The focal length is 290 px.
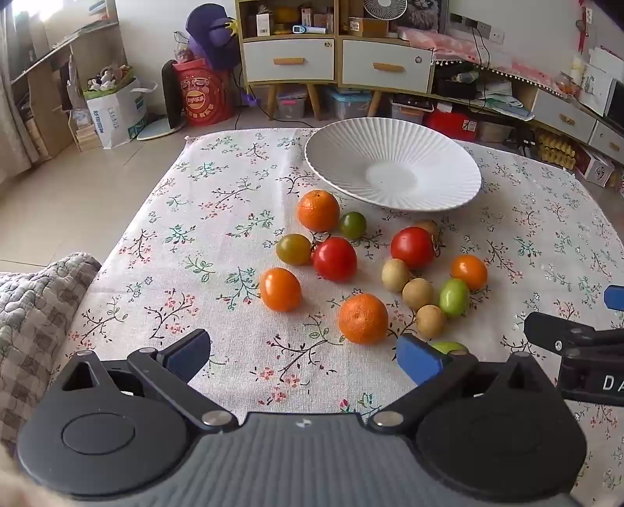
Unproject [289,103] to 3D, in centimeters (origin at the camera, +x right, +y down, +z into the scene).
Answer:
(-6.0, -70.5, 111.7)

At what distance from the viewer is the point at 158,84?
1165 mm

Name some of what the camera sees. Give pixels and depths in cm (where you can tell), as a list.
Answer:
- red bucket (202,98): 109.2 cm
- quilted cushion (32,311)
- ribbed white plate (426,195): 28.9 cm

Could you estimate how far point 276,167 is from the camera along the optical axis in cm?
36.0

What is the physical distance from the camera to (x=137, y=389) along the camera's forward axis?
3.29 inches

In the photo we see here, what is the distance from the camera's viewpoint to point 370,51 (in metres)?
0.857

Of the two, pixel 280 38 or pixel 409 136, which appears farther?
pixel 280 38

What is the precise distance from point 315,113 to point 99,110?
3.494 feet

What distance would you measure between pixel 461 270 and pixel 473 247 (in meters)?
0.059

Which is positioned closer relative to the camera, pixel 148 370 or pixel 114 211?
pixel 148 370

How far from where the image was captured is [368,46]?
33.02 inches

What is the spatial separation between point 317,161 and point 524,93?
4.288ft

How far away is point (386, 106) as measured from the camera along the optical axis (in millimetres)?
1110

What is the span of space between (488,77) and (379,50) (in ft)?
1.639

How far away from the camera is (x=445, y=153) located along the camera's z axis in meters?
0.323

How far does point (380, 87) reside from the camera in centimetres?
97.6

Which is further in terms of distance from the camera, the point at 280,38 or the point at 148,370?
the point at 280,38

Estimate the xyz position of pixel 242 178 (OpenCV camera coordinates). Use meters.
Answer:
(-0.077, -0.113, 0.353)
